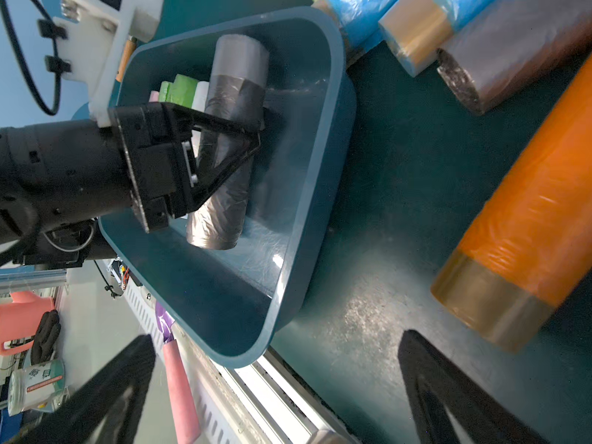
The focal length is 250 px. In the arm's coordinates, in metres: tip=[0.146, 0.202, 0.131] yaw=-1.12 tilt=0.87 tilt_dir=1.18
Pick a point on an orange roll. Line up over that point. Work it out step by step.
Orange roll: pixel (545, 227)
Where the gripper would land: (373, 304)
Error right in the picture ≈ 0.087 m
Error up in the picture ≈ 0.048 m
Picture right, in the arm's axes = (cos(yaw), sin(yaw)) = (cos(-1.12), sin(-1.12)) = (0.436, -0.900)
Picture up, in the arm's axes = (-sin(yaw), cos(yaw)) = (0.900, 0.436)
Move = error right × picture right + error up × picture up = 0.087 × (0.436, -0.900) + 0.048 × (0.900, 0.436) = (0.081, -0.057) m
Target = tip + move = (0.146, 0.202) + (0.081, -0.057) = (0.227, 0.145) m
Distance to move = √(0.081² + (-0.057)²) = 0.099 m
Lined up to begin with (within 0.02 m)? 0.099 ≥ 0.02, so no
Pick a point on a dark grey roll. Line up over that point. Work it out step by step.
Dark grey roll: pixel (523, 36)
Where the gripper would land: (373, 304)
Error right in the picture ≈ 0.089 m
Error up in the picture ≈ 0.136 m
Picture right, in the arm's axes = (cos(yaw), sin(yaw)) = (cos(-1.12), sin(-1.12)) = (0.436, -0.900)
Picture up, in the arm's axes = (-sin(yaw), cos(yaw)) = (0.900, 0.436)
Move = error right × picture right + error up × picture up = 0.089 × (0.436, -0.900) + 0.136 × (0.900, 0.436) = (0.161, -0.021) m
Target = tip + move = (0.146, 0.202) + (0.161, -0.021) = (0.307, 0.181) m
Distance to move = √(0.161² + (-0.021)²) = 0.162 m
Lined up to begin with (within 0.02 m)? 0.162 ≥ 0.02, so no
